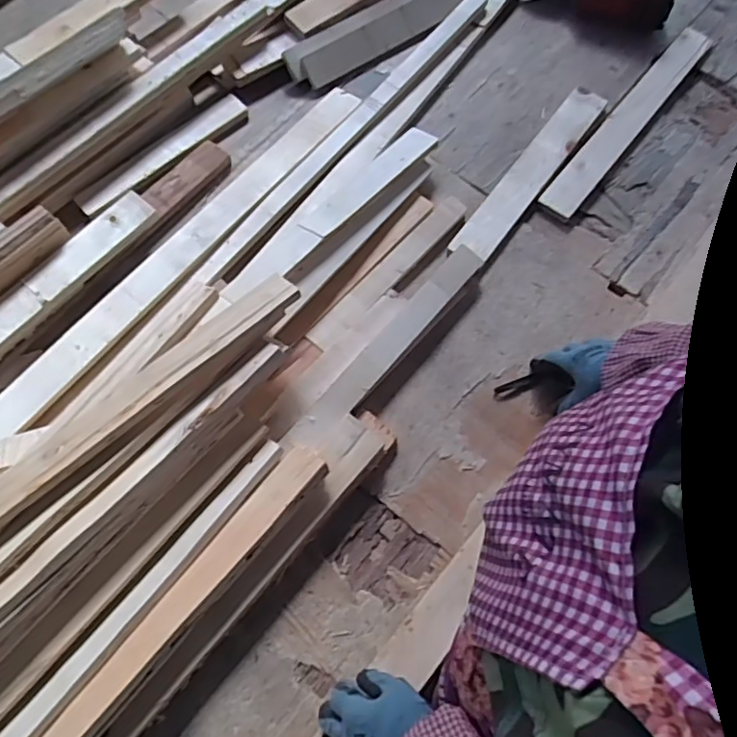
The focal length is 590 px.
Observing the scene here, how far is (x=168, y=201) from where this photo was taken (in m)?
0.818

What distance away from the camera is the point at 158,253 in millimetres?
770

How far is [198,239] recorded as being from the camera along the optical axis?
0.792m

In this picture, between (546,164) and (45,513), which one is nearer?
(45,513)

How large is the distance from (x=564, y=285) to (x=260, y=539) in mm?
528

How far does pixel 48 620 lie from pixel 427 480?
422mm

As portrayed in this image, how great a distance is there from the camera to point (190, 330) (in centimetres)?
68.0

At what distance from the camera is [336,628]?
64.3 cm

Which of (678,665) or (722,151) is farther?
(722,151)

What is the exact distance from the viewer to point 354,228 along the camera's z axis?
2.547 feet

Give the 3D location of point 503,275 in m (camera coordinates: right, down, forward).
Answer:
(0.189, -0.130, 0.820)

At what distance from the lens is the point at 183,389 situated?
622mm

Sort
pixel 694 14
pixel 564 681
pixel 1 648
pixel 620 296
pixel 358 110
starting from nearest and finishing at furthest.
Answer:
pixel 564 681
pixel 1 648
pixel 620 296
pixel 358 110
pixel 694 14

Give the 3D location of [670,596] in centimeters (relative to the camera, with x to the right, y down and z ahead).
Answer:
(12.3, 9.3, 24.0)

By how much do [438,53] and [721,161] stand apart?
468 mm

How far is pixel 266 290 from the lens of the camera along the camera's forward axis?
67.2 cm

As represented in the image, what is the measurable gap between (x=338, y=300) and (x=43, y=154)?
43.9cm

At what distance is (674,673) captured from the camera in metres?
0.216

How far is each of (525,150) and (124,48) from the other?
1.963ft

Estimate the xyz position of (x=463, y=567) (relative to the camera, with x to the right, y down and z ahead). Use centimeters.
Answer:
(10.3, 21.6, 63.9)

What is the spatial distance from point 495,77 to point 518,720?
0.947 metres

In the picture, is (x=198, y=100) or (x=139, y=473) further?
(x=198, y=100)

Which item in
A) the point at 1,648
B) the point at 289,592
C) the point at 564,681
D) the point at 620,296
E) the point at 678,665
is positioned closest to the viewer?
the point at 678,665
